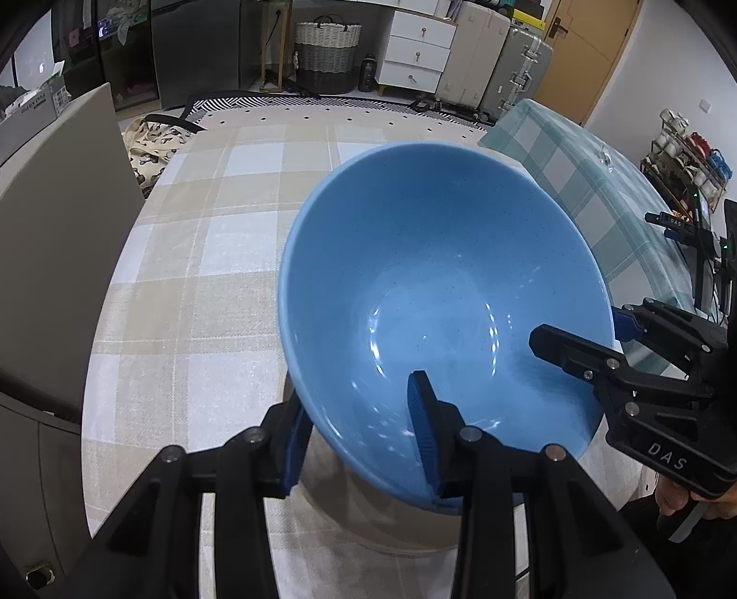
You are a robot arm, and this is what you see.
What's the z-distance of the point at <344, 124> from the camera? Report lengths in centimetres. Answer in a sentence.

The point at <344, 124> sits about 110.8 cm away.

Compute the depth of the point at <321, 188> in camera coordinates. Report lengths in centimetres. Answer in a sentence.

Its depth is about 10.9 cm.

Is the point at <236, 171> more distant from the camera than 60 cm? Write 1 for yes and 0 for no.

0

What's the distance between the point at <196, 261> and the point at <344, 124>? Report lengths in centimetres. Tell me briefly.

Straight line: 114.5 cm.

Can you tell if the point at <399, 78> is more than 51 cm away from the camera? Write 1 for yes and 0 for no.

1

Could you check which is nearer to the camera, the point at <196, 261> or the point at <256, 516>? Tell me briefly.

the point at <256, 516>

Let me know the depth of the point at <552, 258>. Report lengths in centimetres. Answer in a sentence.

The point at <552, 258> sits about 15.1 cm away.

